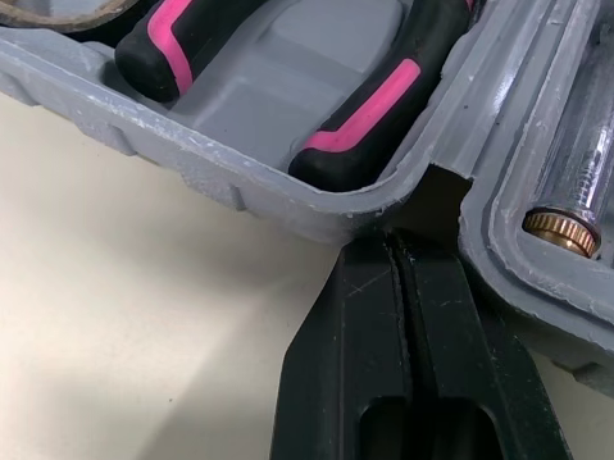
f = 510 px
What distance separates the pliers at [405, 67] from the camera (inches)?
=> 3.7 in
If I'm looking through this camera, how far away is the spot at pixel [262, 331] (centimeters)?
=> 9.5 cm
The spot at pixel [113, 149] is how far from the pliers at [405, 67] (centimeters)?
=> 6.1 cm
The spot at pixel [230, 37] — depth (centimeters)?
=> 11.3 cm
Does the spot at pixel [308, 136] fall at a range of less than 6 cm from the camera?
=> No
